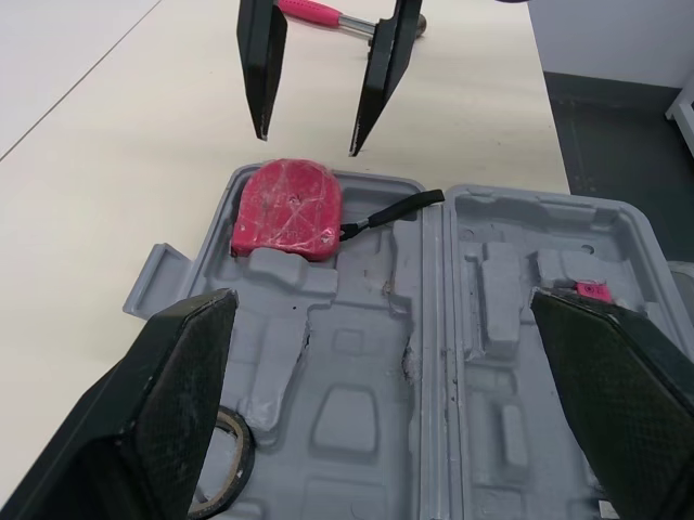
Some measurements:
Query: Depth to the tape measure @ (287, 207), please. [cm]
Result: The depth is 23.8 cm.
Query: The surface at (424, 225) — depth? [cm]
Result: Its depth is about 24.6 cm.
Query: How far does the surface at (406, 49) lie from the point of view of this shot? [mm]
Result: Close to 165 mm.
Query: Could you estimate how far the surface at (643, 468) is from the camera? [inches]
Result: It's about 2.5 in away.
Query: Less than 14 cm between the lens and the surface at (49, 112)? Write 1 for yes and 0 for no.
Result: 0
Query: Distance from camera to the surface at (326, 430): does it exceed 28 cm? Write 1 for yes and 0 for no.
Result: 0
